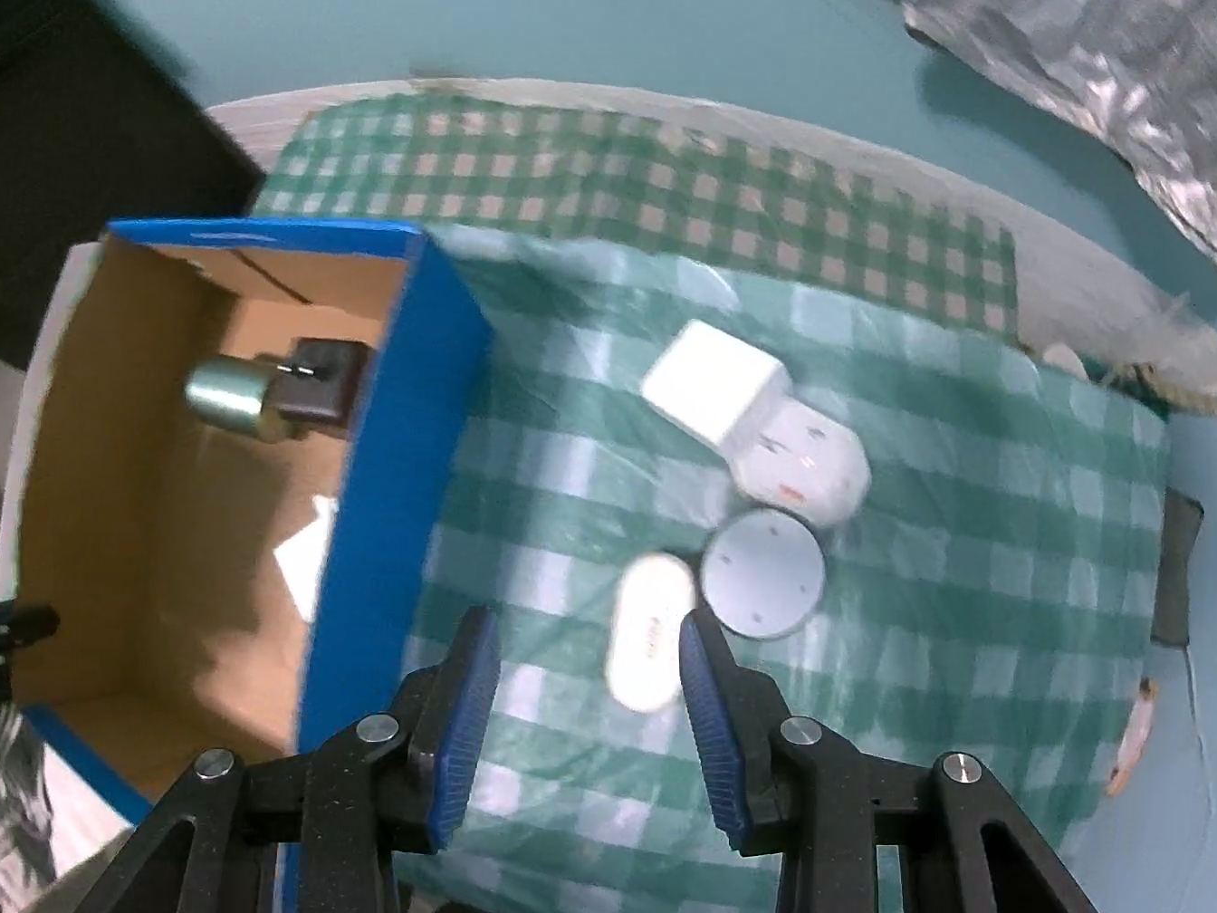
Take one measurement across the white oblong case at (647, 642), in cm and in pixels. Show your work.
True span ≈ 7.5 cm
Endpoints: (634, 711), (664, 553)
Span in pixels = √((664 − 634)² + (711 − 553)²) = 161 px
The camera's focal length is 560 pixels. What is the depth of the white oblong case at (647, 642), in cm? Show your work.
Distance = focal length × true span ÷ span in pixels = 560 × 7.5 ÷ 161 = 26.1 cm
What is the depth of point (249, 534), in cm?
29.3
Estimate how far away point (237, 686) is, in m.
0.28
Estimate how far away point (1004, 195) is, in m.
0.54
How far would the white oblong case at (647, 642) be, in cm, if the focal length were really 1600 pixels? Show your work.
Distance = focal length × true span ÷ span in pixels = 1600 × 7.5 ÷ 161 = 74.5 cm
